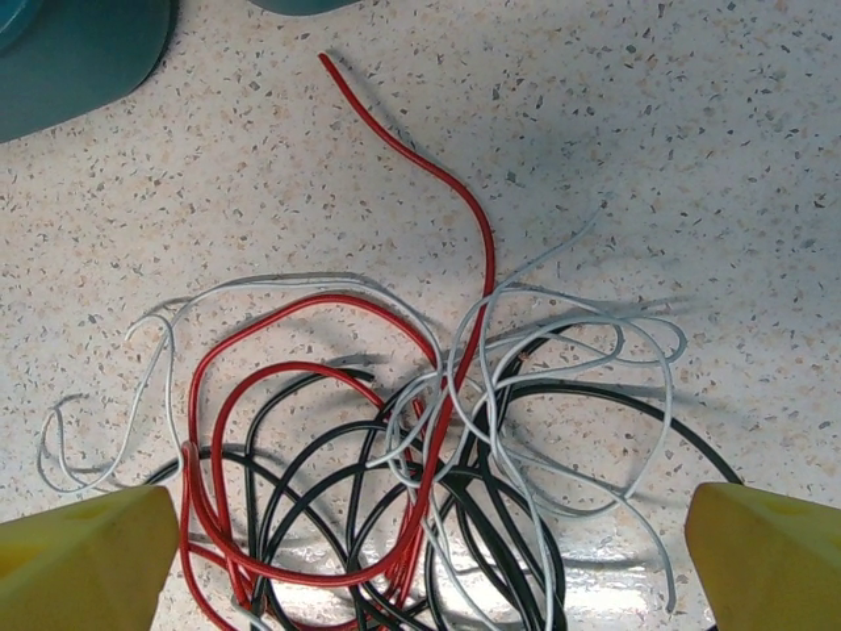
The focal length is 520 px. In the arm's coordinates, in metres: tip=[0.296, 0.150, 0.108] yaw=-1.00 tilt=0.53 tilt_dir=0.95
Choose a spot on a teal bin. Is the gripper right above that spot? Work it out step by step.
Teal bin: pixel (74, 55)
Spot straight below the gripper: (480, 432)
Gap right in the image ≈ -0.138 m
Gap up in the image ≈ 0.131 m
Image right, in the arm's axes = (cos(yaw), sin(yaw)) = (cos(-1.00), sin(-1.00)) = (0.540, -0.841)
Image up, in the arm's axes = (-sin(yaw), cos(yaw)) = (0.841, 0.540)
Move = gap right × image right + gap up × image up = -0.138 × (0.540, -0.841) + 0.131 × (0.841, 0.540) = (0.036, 0.187) m
New position = tip + move = (0.296, 0.150) + (0.036, 0.187) = (0.332, 0.337) m
Length of the move = √(0.036² + 0.187²) = 0.190 m
Lined up (within 0.02 m)? 0.190 ≥ 0.02, so no
